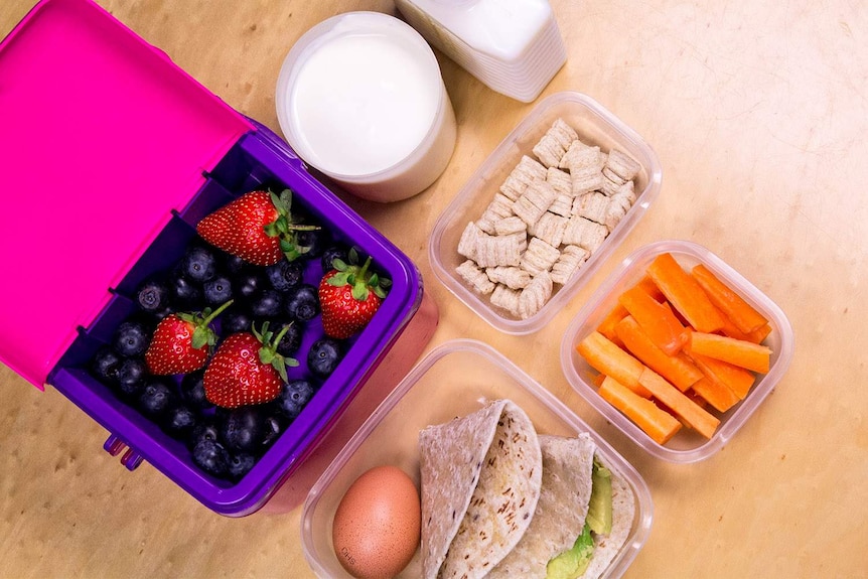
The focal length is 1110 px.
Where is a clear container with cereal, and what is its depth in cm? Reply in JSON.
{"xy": [496, 176], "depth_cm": 58.5}
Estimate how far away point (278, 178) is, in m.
0.525
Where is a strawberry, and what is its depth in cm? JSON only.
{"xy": [256, 229], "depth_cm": 51.5}
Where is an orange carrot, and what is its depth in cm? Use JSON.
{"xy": [657, 355], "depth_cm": 54.7}
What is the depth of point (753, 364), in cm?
53.8
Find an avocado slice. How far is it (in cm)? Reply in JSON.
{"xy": [600, 499], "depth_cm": 52.7}
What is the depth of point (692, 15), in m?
0.572
